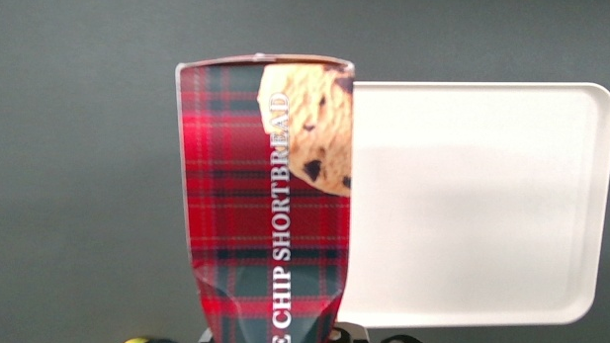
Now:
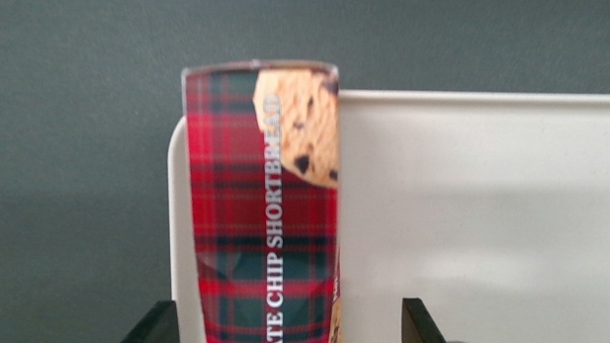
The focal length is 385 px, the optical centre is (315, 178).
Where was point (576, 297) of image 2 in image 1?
[443, 178]
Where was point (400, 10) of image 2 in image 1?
[357, 42]
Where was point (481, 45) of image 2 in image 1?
[395, 58]
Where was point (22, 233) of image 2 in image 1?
[174, 154]
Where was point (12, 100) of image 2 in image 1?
[169, 87]
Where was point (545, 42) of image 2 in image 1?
[424, 56]
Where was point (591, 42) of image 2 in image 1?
[445, 56]
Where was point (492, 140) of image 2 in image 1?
[401, 103]
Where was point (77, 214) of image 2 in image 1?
hidden
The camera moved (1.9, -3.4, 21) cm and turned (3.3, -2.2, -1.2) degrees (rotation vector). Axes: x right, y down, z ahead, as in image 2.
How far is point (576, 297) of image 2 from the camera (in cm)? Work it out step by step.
Same point in image 1: (443, 178)
Lens distortion: small
Corrected for the turn = (443, 178) rotated by (-3.3, 2.2, 1.2) degrees = (460, 203)
Shift in x = 460 - 576 = -116 px
Pixels from centre = 460 - 315 = 145 px
Depth = (focal length * move right - pixels from centre * move ahead) / shift = (385 * 1.9 - 145 * 21) / (-116) = (731.5 - 3045) / (-116) = -2313.5 / (-116) = 19.9 cm
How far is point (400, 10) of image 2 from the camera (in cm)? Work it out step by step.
Same point in image 1: (357, 42)
Lens distortion: small
Corrected for the turn = (357, 42) rotated by (-3.3, 2.2, 1.2) degrees = (374, 67)
Shift in y = 67 - 10 = 57 px
Pixels from centre = 67 - 178 = -111 px
Depth = (focal length * move down - pixels from centre * move ahead) / shift = (385 * (-3.4) - (-111) * 21) / 57 = (-1309 - (-2331)) / 57 = 1022 / 57 = 17.9 cm
